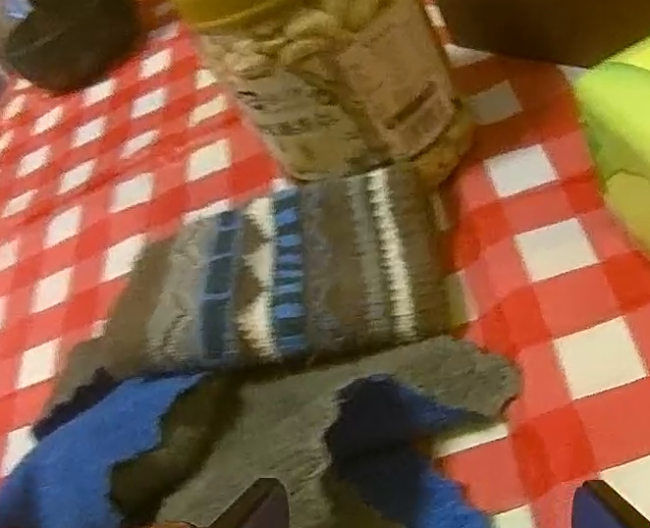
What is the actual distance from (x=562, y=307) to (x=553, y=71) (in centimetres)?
15.3

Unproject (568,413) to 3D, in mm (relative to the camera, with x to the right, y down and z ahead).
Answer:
(82, 51, 238)

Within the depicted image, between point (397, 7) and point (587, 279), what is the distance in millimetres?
135

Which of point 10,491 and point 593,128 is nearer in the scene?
point 593,128

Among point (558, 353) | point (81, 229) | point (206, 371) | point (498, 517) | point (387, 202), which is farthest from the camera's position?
point (81, 229)

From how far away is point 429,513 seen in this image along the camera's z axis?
237 mm

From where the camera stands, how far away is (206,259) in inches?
12.50

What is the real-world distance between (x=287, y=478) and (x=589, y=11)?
0.249 meters

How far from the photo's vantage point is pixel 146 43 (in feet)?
1.979

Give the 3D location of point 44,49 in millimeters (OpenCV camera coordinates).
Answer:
(-237, -179, 565)

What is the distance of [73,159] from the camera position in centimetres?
52.1

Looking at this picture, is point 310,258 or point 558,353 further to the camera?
point 310,258

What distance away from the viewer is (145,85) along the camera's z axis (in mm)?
548

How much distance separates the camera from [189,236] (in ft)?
1.123

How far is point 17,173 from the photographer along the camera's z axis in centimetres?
55.1

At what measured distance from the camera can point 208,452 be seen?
271 mm

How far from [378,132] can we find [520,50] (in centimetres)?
11.6
